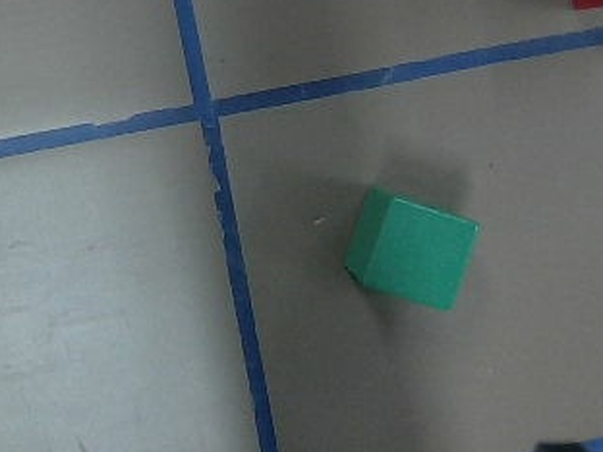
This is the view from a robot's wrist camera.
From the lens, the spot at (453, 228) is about 47.7 centimeters away.
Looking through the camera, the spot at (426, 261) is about 47.8 centimeters away.
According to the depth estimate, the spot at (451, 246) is 47.8 centimeters from the camera.
